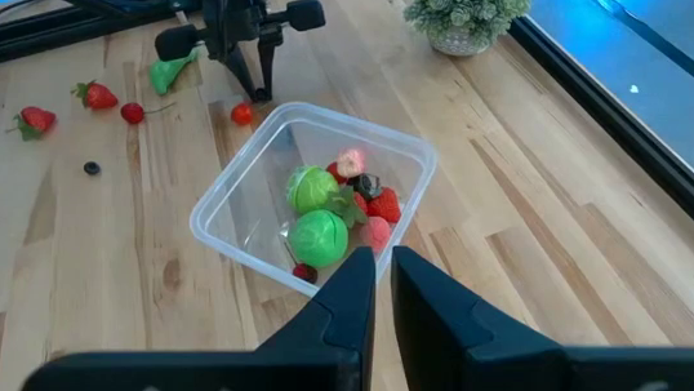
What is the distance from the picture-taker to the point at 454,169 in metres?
0.454

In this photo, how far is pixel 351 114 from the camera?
0.516 metres

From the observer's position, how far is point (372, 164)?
461 mm

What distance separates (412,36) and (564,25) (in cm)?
182.6

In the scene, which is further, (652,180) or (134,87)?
(134,87)

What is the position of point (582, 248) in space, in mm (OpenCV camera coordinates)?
(219, 49, 392)

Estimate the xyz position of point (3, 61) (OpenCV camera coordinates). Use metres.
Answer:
(-0.530, -0.207, 0.631)

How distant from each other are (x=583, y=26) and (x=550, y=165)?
1989 millimetres

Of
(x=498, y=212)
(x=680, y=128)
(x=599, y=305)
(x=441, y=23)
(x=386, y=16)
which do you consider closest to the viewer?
(x=599, y=305)

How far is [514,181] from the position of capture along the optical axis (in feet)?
1.448

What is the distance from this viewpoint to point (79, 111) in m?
0.551

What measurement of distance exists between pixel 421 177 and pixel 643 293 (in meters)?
0.217

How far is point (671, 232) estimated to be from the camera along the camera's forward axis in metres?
0.397

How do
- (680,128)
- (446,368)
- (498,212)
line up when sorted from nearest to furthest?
(446,368) → (498,212) → (680,128)

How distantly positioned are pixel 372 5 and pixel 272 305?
49.6cm

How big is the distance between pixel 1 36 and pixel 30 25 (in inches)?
1.81

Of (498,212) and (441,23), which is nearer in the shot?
(498,212)

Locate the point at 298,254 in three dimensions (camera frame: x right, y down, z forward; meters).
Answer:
(-0.044, 0.053, 0.377)

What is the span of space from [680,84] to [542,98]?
5.779ft

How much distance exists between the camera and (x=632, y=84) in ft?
5.869

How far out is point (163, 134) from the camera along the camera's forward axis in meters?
0.515

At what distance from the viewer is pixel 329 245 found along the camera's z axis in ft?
1.204

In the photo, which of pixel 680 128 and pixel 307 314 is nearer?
pixel 307 314
